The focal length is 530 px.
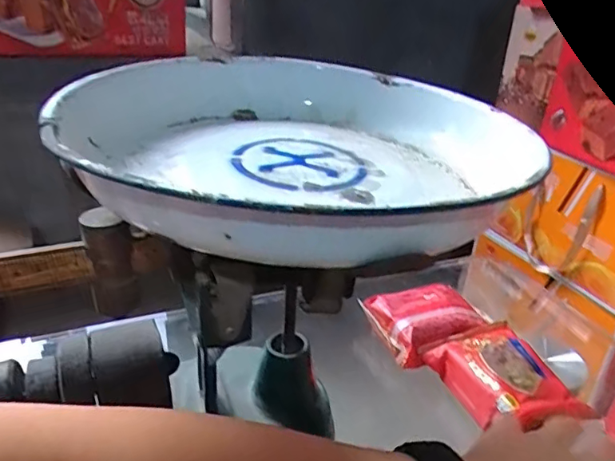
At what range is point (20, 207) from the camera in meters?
0.297

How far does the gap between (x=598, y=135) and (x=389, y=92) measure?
744mm

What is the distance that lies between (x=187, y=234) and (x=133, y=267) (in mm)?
109

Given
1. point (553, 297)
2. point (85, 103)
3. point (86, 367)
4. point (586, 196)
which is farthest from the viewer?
point (553, 297)

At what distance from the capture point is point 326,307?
11.76 inches

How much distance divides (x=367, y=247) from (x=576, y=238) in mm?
969

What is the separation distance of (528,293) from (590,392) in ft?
0.794

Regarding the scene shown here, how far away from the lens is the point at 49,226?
325 millimetres

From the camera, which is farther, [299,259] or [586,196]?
[586,196]

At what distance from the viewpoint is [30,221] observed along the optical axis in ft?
1.026

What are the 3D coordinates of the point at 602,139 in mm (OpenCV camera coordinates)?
(547, -168, 973)

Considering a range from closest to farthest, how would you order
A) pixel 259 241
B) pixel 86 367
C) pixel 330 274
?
pixel 259 241, pixel 330 274, pixel 86 367

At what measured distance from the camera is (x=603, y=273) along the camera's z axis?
100.2 centimetres

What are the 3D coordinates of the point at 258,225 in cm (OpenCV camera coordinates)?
(-1.9, -0.2, 19.9)

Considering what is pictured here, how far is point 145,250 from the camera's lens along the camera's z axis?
309 millimetres

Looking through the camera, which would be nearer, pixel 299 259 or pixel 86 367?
pixel 299 259

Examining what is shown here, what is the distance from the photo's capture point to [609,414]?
102.9 cm

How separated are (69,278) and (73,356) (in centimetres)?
5.6

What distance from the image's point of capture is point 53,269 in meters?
0.293

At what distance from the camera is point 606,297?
1000mm

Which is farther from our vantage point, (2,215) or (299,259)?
(2,215)

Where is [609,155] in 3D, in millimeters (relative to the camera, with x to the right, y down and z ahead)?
(552, -138, 960)

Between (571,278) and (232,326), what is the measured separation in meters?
0.994
